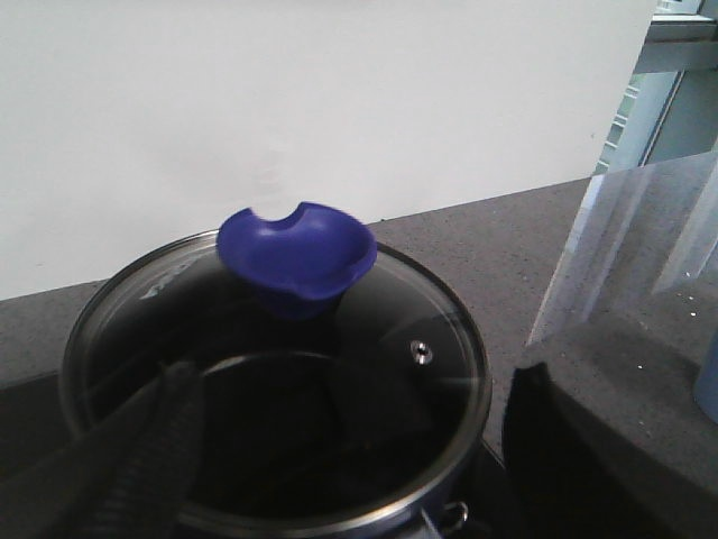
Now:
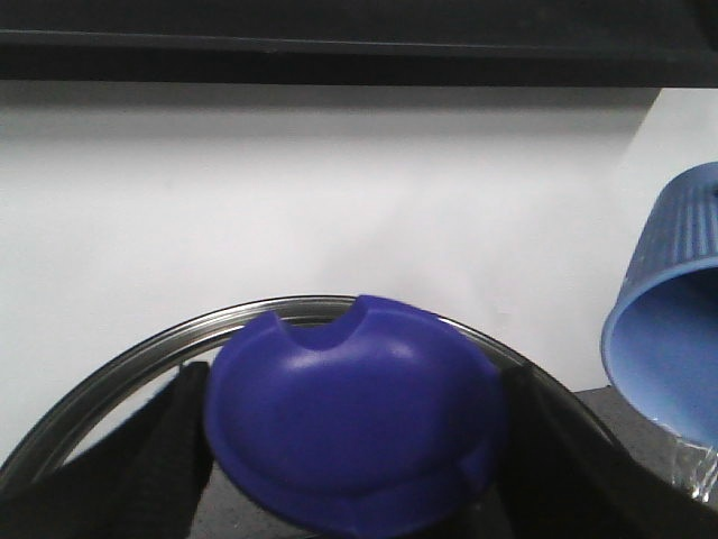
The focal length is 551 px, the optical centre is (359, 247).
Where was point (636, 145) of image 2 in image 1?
out of view
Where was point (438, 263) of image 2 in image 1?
[203, 97]
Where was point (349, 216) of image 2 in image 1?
[88, 37]
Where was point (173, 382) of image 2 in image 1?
on the gripper
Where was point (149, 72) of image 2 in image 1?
out of view
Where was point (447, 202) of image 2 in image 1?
[202, 27]
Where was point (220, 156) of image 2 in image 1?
out of view
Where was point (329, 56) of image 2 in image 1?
out of view
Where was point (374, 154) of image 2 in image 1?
out of view
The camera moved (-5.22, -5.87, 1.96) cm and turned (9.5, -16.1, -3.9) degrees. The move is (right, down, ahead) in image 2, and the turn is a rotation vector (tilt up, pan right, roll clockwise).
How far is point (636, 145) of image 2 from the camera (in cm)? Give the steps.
In image 1: out of view, so can't triangulate
Depth by eye ≈ 45.3 cm
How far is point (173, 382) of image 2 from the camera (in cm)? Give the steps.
In image 1: it moves with the camera, so can't triangulate
Depth by eye ≈ 9.9 cm
